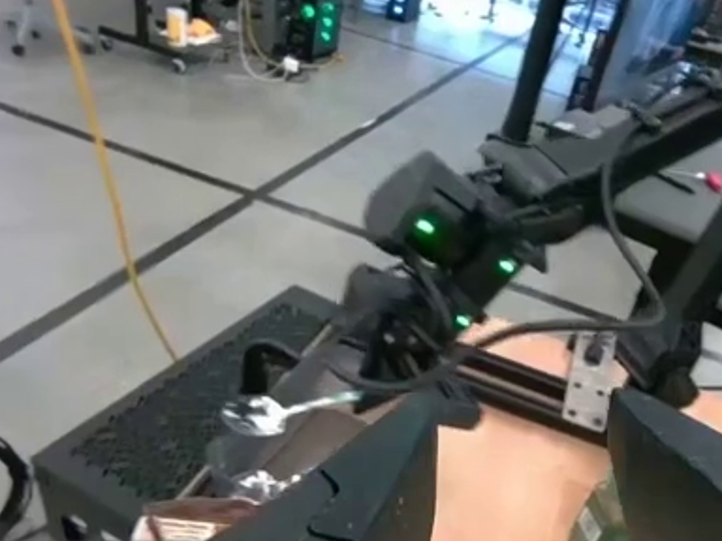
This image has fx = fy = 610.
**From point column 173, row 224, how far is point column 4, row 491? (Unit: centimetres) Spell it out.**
one hundred thirty-three centimetres

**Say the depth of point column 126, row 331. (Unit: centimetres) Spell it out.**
two hundred four centimetres

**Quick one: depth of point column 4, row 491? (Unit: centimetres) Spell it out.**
one hundred forty-nine centimetres

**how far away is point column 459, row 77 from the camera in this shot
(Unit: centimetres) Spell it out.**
five hundred six centimetres

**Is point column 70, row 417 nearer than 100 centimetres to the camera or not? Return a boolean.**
false

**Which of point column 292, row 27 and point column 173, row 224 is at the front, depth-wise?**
point column 173, row 224

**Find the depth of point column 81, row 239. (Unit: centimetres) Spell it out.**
two hundred forty-five centimetres

